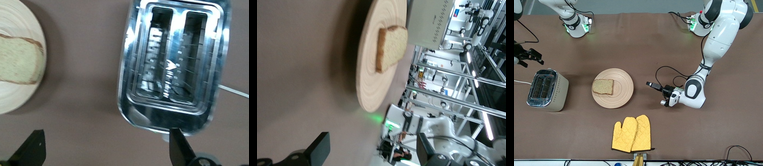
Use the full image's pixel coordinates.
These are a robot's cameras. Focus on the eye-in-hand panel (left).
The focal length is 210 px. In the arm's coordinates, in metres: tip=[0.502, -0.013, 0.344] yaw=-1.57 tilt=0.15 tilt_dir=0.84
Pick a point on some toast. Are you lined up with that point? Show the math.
Toast: at (15, 59)
Where the gripper would land: (126, 91)
Gap right in the picture ≈ -0.276 m
Gap up in the picture ≈ 0.047 m
Picture right, in the arm's axes = (cos(yaw), sin(yaw)) = (cos(-1.57), sin(-1.57)) = (0.001, -1.000)
Picture up, in the arm's axes = (-sin(yaw), cos(yaw)) = (1.000, 0.001)
Move = gap right · picture right + gap up · picture up = -0.276 · (0.001, -1.000) + 0.047 · (1.000, 0.001) = (0.047, 0.276) m
New position = tip + move = (0.502, -0.013) + (0.047, 0.276) = (0.549, 0.263) m
Length of the move = √(0.047² + 0.276²) = 0.280 m
Lined up (within 0.02 m)? 0.280 ≥ 0.02, so no
